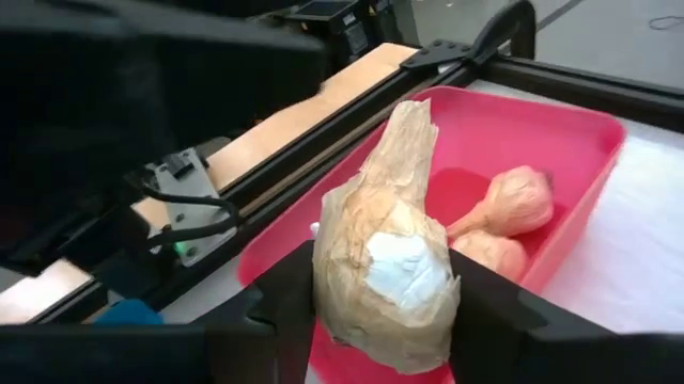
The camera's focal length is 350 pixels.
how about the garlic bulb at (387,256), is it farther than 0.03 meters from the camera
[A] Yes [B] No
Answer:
A
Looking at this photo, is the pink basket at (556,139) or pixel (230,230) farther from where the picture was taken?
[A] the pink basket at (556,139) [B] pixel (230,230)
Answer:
B
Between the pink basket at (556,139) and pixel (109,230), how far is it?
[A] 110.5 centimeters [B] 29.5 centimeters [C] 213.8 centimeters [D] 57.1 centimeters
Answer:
B
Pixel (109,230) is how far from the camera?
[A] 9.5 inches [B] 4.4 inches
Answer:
A
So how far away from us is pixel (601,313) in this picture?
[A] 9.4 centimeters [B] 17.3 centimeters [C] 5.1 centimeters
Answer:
B
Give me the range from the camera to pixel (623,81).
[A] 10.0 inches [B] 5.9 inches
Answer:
A
